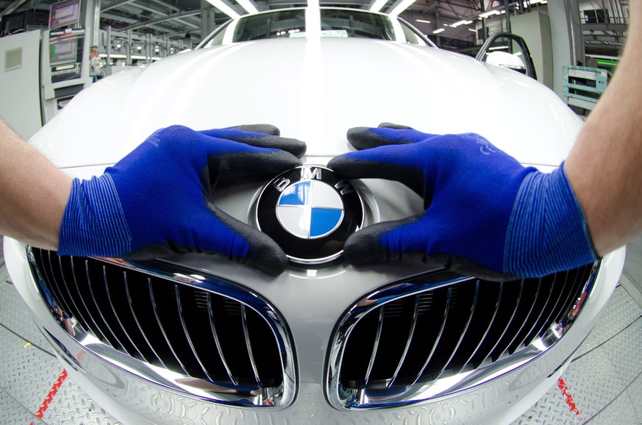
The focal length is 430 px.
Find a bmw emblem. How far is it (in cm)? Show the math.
Location: (309, 213)
Edge pixels: (257, 203), (362, 223)
Span in the image = sqrt((362 - 257)^2 + (223 - 203)^2) = 107 px
Physical span: about 8.4 cm
Depth = focal length * physical span / span in the image = 430 * 8.4 / 107 = 33.8 cm
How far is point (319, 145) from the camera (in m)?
0.384
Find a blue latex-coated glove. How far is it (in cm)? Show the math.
Location: (467, 205)
Edge pixels: (330, 163), (590, 245)
Span in the image = sqrt((590 - 330)^2 + (245 - 163)^2) = 273 px
Physical span: about 20.2 cm
Depth = focal length * physical span / span in the image = 430 * 20.2 / 273 = 31.8 cm
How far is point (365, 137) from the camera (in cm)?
37.9
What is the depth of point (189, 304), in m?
0.359
